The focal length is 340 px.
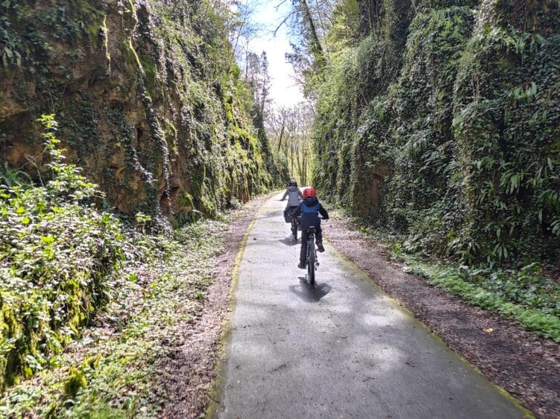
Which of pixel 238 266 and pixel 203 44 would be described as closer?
pixel 238 266

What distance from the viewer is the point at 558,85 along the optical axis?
6362 mm

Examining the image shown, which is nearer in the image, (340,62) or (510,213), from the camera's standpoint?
(510,213)

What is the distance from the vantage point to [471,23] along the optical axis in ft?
31.5

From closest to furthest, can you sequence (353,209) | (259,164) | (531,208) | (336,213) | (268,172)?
(531,208) < (353,209) < (336,213) < (259,164) < (268,172)

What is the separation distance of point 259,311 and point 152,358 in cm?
184

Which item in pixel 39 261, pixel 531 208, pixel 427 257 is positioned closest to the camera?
pixel 39 261

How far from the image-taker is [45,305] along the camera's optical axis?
4103 mm

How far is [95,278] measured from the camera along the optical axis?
5.40 meters

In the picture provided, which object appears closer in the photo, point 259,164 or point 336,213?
point 336,213

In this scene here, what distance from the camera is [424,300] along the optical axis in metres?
5.86

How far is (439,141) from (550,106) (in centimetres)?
329

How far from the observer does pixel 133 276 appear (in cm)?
633

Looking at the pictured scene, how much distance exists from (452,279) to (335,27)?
19.7 m

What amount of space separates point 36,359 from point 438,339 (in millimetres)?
4755

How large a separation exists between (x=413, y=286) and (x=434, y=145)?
5.07 meters

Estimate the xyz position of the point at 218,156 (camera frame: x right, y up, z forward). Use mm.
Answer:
(-3241, 2876, 18608)

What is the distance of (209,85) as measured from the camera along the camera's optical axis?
773 inches

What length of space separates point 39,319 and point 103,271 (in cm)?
184

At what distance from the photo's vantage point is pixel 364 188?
14722 mm

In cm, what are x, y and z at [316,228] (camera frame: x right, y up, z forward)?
(83, -43, 736)

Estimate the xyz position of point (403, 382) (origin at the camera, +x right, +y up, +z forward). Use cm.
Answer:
(131, -185, 345)

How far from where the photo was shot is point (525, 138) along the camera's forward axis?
22.3ft
